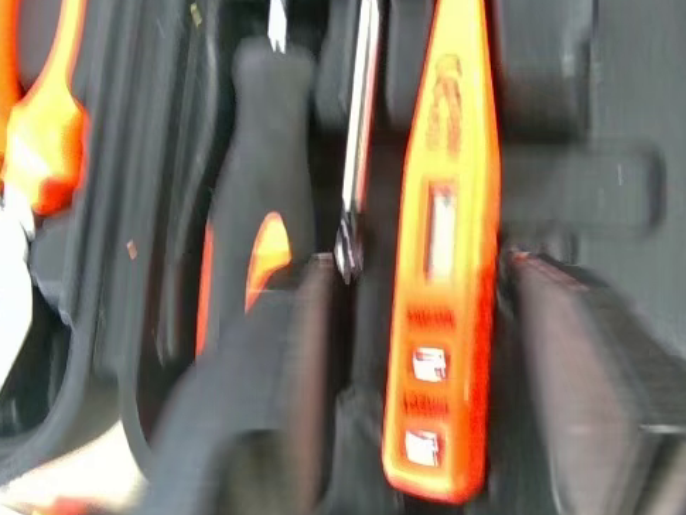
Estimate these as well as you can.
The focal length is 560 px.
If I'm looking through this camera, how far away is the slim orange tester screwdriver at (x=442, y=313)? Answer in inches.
3.8 in
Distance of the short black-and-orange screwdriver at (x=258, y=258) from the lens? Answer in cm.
11.5 cm
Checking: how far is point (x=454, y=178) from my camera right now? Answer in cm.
10.0 cm
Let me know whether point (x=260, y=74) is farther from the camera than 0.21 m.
Nope
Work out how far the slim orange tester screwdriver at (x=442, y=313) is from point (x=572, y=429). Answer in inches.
1.2 in
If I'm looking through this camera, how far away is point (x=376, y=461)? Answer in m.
0.104 m
